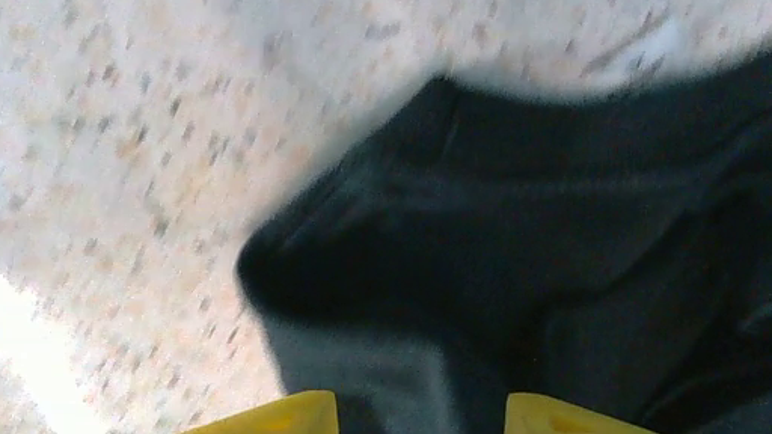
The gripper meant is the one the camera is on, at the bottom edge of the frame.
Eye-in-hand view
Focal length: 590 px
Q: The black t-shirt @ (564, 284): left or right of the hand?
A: Right for the black t-shirt @ (564, 284).
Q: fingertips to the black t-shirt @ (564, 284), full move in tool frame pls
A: It's 4.0 cm to the right, 2.2 cm down and 7.2 cm forward in the gripper's frame.
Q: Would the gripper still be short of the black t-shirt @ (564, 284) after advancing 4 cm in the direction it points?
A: yes
